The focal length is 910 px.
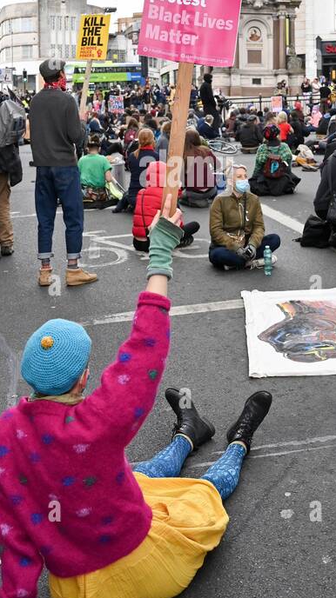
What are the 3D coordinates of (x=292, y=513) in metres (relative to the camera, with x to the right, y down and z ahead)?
(0.53, 0.90, 3.92)

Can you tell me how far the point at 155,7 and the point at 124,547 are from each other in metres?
3.05

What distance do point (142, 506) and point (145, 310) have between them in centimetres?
70

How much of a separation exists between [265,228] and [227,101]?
31543 millimetres

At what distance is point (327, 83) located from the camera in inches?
1733

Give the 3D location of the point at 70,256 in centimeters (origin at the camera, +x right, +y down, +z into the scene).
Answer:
(-89, -39, 835)

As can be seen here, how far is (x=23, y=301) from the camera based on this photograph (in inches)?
308

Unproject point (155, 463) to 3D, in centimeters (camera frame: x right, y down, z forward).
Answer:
(-5, 71, 406)

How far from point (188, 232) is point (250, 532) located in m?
6.74

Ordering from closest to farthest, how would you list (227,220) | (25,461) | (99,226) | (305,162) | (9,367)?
1. (25,461)
2. (9,367)
3. (227,220)
4. (99,226)
5. (305,162)

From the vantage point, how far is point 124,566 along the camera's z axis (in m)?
3.20

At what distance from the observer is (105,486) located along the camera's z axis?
3035 mm

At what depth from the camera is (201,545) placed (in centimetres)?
339

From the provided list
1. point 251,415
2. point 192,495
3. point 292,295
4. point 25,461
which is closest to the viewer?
point 25,461

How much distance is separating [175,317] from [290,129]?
45.5 feet

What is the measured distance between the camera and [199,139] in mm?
12135

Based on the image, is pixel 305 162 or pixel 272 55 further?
pixel 272 55

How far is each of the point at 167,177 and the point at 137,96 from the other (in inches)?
1733

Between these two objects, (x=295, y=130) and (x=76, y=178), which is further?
(x=295, y=130)

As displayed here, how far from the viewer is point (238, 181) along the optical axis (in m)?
9.07

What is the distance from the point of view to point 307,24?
53.4 m

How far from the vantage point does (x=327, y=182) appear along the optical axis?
9.79 meters
